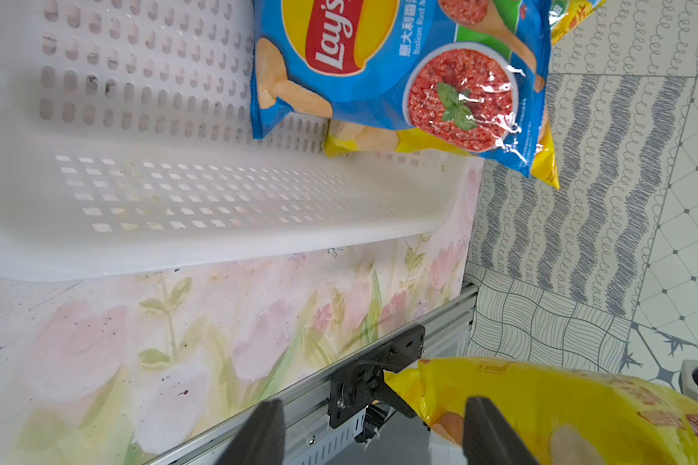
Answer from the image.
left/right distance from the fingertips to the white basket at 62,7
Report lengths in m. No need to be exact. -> About 0.16 m left.
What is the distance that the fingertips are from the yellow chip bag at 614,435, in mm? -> 190 mm, roughly.
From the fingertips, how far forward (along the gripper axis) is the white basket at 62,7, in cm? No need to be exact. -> Approx. 16 cm.
